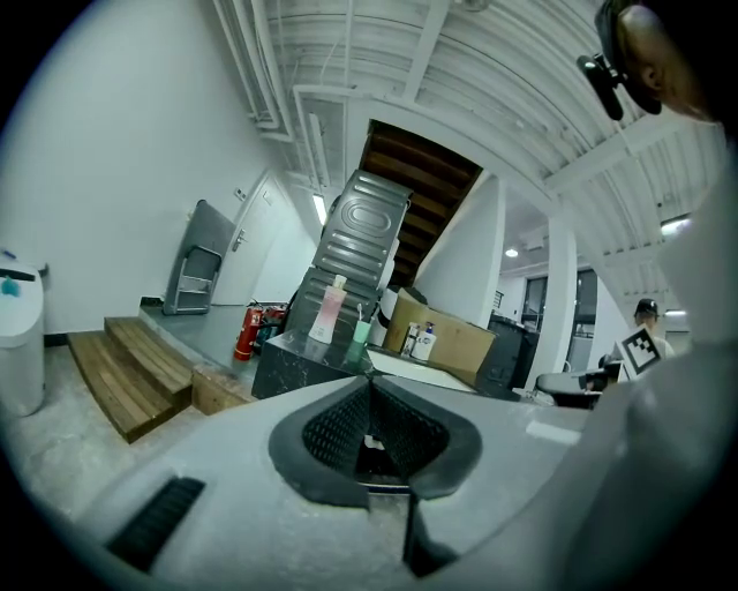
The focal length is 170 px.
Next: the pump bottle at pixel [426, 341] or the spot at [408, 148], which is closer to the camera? That would be the pump bottle at pixel [426, 341].
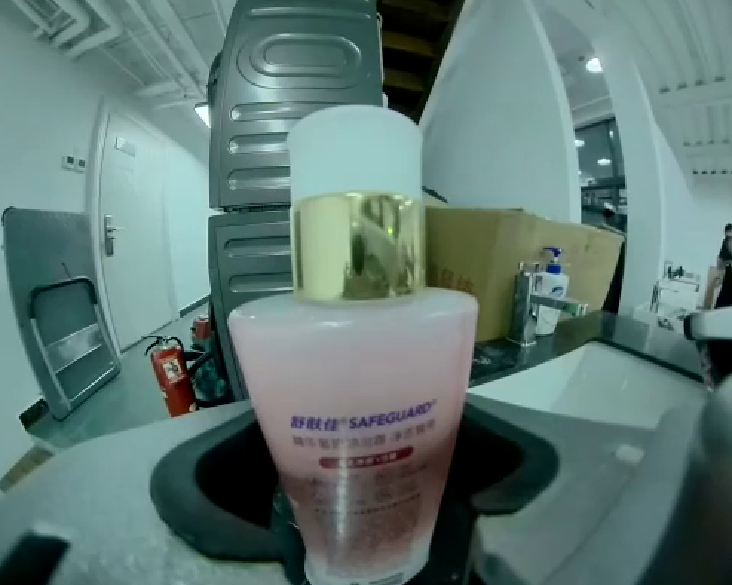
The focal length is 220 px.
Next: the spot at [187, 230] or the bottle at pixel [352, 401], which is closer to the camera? That would be the bottle at pixel [352, 401].
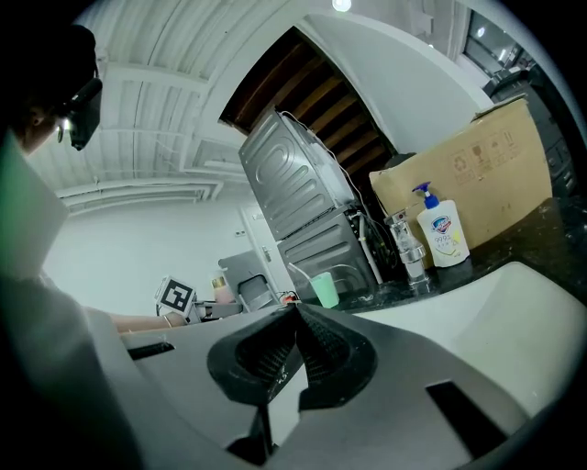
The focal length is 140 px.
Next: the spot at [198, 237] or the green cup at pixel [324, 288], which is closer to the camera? That would be the green cup at pixel [324, 288].
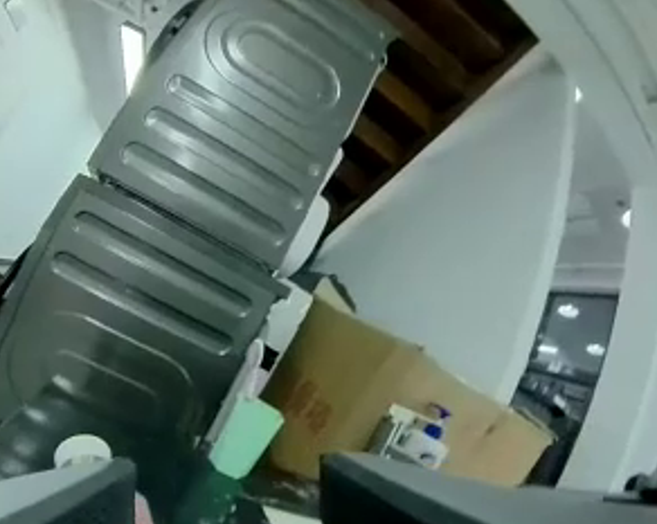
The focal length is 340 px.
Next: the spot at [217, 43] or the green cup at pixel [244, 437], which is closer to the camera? That would be the green cup at pixel [244, 437].
